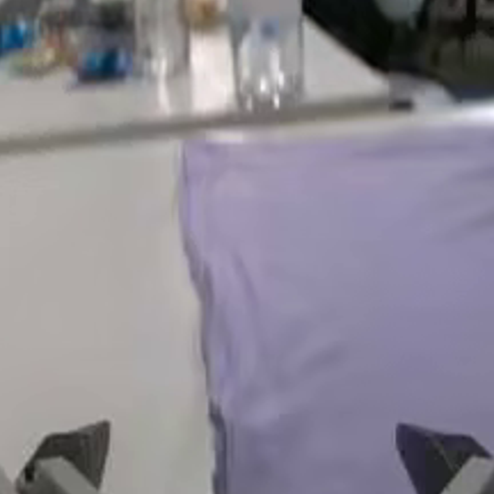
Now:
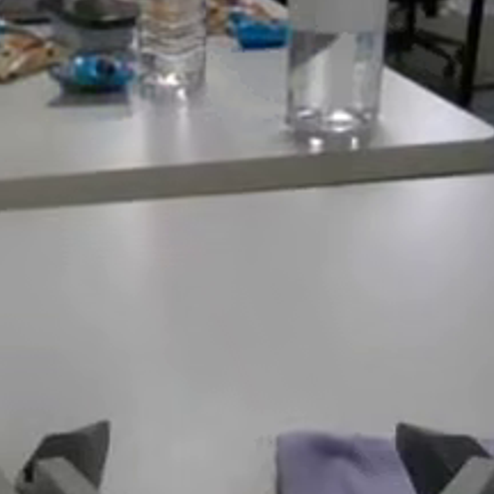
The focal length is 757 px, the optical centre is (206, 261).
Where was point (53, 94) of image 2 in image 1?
[70, 80]
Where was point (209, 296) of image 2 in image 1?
[133, 193]
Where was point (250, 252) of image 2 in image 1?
[170, 170]
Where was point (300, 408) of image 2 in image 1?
[163, 243]
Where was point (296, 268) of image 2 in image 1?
[195, 177]
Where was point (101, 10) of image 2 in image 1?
[117, 15]
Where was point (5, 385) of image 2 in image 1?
out of view
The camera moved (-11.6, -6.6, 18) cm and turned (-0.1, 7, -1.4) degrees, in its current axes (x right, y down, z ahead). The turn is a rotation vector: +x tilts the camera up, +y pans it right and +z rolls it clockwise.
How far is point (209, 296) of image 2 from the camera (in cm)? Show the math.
Same point in image 1: (133, 193)
Lens distortion: small
Corrected for the turn = (133, 193) rotated by (0.1, -7, 1.4) degrees = (40, 187)
Parallax in x = 40 − 209 = -169 px
Pixels from centre = 40 − 206 = -166 px
Depth = (focal length × move right − pixels from centre × move ahead) / parallax = (757 × (-11.6) − (-166) × 18) / (-169) = (-8781.2 − (-2988)) / (-169) = -5793.2 / (-169) = 34.3 cm
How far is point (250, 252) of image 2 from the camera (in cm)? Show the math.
Same point in image 1: (170, 170)
Lens distortion: small
Corrected for the turn = (170, 170) rotated by (0.1, -7, 1.4) degrees = (79, 165)
Parallax in x = 79 − 250 = -171 px
Pixels from centre = 79 − 206 = -127 px
Depth = (focal length × move right − pixels from centre × move ahead) / parallax = (757 × (-11.6) − (-127) × 18) / (-171) = (-8781.2 − (-2286)) / (-171) = -6495.2 / (-171) = 38.0 cm
